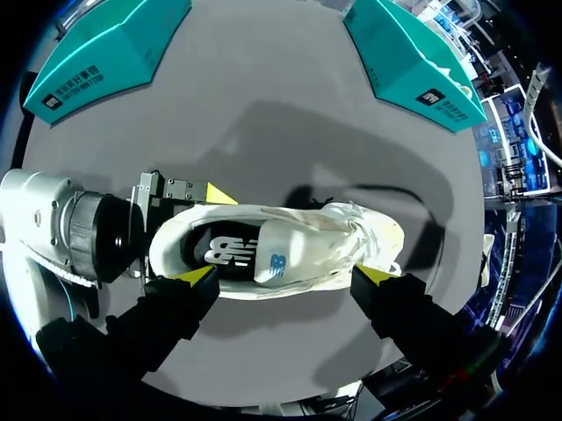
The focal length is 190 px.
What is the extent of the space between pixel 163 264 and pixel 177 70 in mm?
299

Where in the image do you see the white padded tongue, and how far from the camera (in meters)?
(273, 264), 0.143 meters

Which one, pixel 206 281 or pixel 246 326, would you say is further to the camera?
pixel 246 326

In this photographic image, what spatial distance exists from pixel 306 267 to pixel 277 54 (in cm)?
33.3

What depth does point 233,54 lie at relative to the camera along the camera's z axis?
0.235m

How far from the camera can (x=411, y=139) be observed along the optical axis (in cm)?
30.3

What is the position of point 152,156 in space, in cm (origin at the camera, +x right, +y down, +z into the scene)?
(-18.1, -6.3, 20.2)

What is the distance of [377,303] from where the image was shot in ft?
0.241

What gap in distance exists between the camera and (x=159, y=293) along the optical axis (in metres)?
0.061

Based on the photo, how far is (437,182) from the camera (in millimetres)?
317

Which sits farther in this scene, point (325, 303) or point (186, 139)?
point (325, 303)

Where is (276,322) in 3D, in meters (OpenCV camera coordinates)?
(-0.013, 0.169, 0.223)

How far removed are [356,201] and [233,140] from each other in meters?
0.192

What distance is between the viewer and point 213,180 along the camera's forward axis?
0.723 ft

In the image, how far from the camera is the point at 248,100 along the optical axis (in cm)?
23.7

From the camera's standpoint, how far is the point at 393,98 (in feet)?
0.922

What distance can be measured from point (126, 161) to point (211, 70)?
0.191m

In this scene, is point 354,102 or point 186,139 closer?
point 186,139
